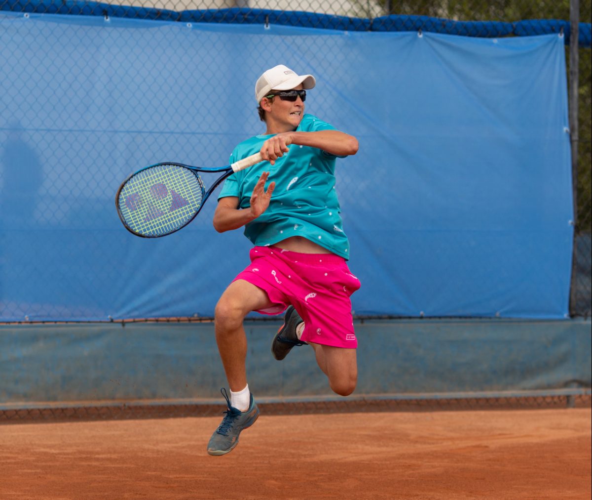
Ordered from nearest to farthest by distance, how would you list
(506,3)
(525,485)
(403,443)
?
(525,485)
(403,443)
(506,3)

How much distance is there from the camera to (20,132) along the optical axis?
428 inches

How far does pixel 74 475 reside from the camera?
28.2 ft

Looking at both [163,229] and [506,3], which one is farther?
[506,3]

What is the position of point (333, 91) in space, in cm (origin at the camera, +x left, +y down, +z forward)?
(-29, -121, 1162)

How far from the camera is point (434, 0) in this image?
18641 mm

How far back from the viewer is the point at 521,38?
1241 centimetres

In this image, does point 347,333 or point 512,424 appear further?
point 512,424

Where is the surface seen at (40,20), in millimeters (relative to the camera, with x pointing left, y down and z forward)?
(1841, -1650, 10930)

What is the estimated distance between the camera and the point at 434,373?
12.1m

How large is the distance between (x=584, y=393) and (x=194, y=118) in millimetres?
3949

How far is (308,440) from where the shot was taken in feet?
34.3

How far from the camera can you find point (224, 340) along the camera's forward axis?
22.4ft

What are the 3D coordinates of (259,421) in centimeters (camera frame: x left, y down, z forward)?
(27, 129, 1144)

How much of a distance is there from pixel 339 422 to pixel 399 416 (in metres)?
0.65

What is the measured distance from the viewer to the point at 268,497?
784 cm

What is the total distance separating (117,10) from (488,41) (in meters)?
3.06

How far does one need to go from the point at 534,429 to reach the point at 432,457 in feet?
6.22

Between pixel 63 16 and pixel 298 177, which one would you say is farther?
pixel 63 16

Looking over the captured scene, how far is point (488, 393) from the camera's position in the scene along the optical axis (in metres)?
12.2

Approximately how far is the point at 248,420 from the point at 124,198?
48.8 inches

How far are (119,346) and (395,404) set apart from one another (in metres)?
2.70

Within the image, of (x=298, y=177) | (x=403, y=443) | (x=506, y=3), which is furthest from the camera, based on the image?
(x=506, y=3)
